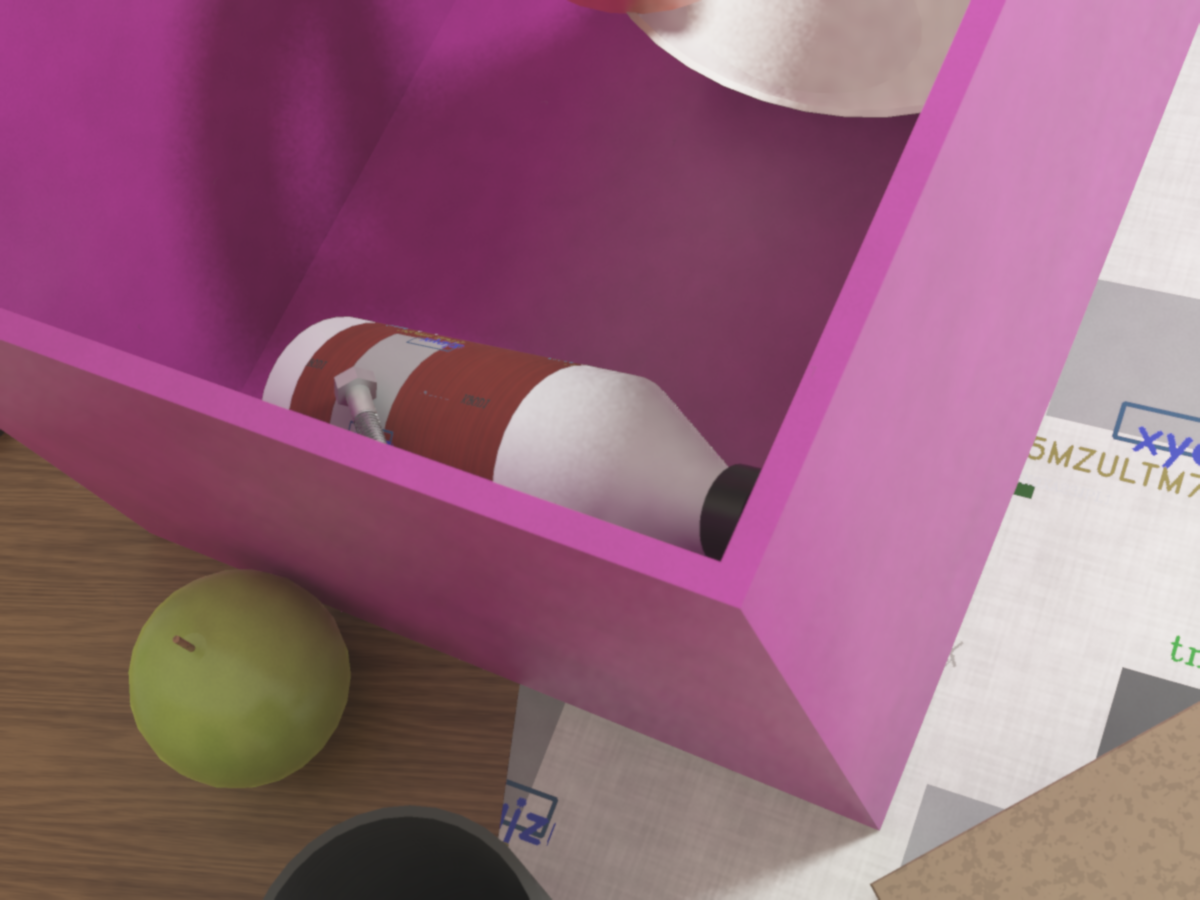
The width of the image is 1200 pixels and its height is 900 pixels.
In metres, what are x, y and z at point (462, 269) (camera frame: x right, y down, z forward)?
(-0.053, -0.070, 0.641)

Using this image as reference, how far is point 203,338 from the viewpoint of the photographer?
617 millimetres

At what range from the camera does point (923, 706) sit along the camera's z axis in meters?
0.517

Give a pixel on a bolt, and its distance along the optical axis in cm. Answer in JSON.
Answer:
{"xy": [360, 400], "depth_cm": 51.3}

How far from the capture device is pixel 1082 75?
1.483 ft

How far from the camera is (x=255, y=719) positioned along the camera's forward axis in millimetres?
527

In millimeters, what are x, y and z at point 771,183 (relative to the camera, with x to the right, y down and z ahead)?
(64, -100, 618)

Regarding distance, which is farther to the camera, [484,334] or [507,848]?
[484,334]

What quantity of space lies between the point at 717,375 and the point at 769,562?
26.6 centimetres

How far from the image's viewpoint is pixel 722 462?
0.478 m

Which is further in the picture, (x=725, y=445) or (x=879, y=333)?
(x=725, y=445)

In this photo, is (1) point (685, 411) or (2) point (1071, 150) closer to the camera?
(2) point (1071, 150)

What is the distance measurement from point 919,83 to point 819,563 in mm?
209

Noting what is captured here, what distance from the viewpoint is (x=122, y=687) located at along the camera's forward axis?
2.004ft

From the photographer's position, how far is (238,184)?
609 millimetres

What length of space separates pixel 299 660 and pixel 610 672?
12.5 cm

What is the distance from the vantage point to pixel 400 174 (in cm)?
66.9

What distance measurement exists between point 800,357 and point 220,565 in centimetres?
23.0
